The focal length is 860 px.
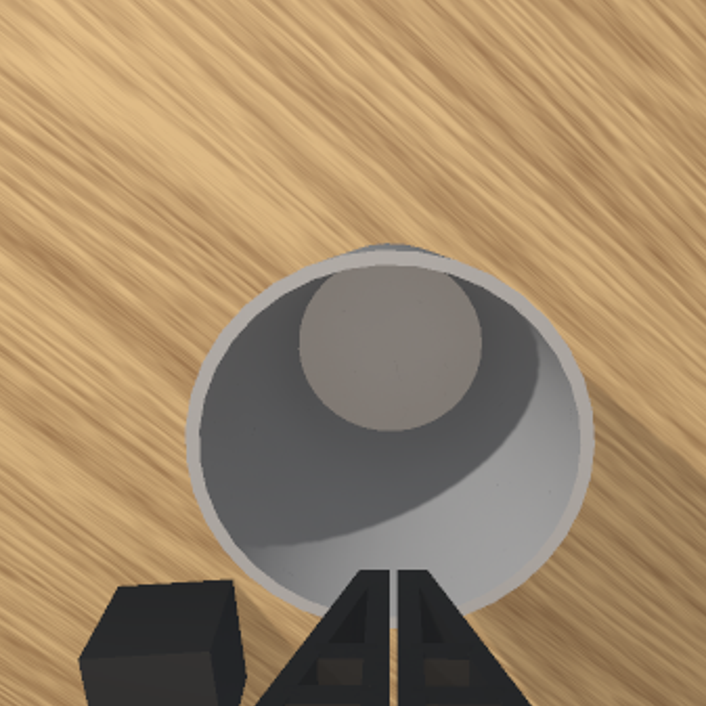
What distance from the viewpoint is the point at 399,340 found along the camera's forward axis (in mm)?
264

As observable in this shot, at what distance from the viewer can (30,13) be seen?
24.5cm

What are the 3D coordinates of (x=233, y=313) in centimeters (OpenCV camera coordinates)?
(-3.7, -1.2, 26.8)

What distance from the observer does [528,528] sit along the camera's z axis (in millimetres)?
200

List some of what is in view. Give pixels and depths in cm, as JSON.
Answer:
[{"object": "block", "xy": [164, 673], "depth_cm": 26.0}, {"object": "cup", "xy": [390, 430], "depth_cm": 27.2}]

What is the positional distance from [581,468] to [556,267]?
0.09 metres

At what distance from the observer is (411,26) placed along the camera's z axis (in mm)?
241

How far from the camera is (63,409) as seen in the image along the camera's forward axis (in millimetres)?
279

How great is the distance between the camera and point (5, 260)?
0.872 ft

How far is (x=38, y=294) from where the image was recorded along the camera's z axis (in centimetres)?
26.8

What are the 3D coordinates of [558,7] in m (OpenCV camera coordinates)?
(0.057, -0.096, 0.238)

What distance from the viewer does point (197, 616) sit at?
27.5 cm
